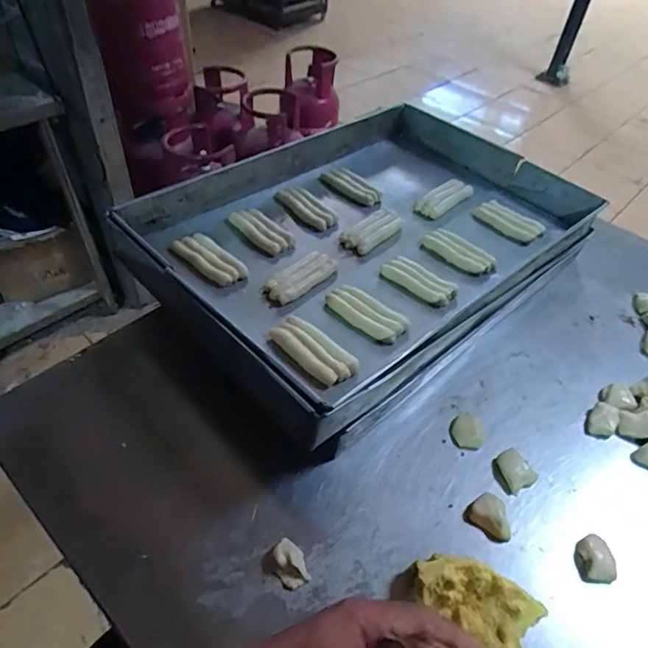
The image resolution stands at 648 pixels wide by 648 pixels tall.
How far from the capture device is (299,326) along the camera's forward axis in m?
0.582

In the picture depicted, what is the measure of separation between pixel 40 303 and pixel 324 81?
1.721m

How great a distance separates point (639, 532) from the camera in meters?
0.524

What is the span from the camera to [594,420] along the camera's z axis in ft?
2.018

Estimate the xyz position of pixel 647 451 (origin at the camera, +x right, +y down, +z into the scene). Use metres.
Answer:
(0.388, 0.152, 0.584)

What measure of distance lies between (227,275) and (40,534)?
1.153 metres

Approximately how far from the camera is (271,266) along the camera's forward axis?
26.61 inches

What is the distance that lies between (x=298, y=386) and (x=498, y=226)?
489 mm

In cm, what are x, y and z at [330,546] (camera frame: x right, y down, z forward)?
(0.6, 22.1, 48.6)

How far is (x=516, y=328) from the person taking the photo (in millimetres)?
730

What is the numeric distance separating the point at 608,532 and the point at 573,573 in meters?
0.070

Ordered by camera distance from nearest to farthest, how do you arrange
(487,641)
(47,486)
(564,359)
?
(487,641)
(47,486)
(564,359)

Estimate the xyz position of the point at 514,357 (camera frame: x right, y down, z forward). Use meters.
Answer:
(0.269, 0.047, 0.688)

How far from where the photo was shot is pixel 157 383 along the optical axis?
0.650 metres

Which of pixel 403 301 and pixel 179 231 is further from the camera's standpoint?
pixel 179 231

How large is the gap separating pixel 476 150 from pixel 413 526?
65.4 centimetres

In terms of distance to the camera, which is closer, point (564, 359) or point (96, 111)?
point (564, 359)

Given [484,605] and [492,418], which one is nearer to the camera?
[484,605]

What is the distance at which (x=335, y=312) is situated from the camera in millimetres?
610

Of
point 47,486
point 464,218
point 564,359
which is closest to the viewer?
point 47,486

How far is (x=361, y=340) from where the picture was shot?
596mm

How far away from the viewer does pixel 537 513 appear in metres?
0.529

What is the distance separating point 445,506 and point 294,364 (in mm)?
224
